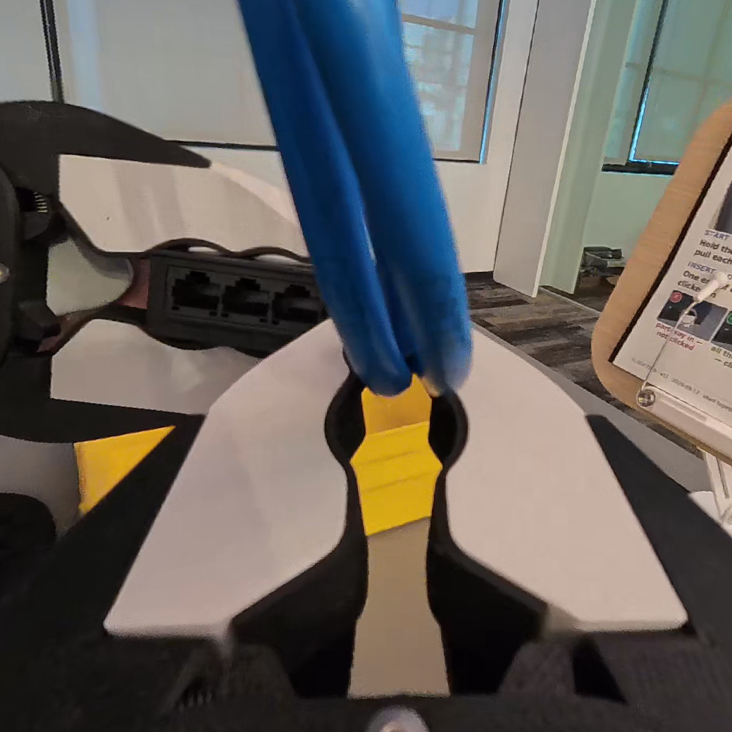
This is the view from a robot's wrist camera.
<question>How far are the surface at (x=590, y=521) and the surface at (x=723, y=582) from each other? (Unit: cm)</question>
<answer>1.6 centimeters.</answer>
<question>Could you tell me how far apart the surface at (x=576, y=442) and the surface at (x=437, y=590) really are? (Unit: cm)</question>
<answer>3.2 centimeters.</answer>
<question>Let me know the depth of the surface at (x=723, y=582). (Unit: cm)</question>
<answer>6.6 centimeters.</answer>
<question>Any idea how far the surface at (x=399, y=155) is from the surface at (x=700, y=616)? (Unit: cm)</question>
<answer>6.0 centimeters.</answer>
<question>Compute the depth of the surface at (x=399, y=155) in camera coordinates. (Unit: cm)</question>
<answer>5.0 centimeters.</answer>
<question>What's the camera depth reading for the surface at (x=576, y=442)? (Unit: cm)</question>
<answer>8.8 centimeters.</answer>
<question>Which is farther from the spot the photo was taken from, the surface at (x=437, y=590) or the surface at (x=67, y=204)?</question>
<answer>The surface at (x=67, y=204).</answer>
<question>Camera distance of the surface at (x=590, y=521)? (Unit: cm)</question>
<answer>7.5 centimeters.</answer>
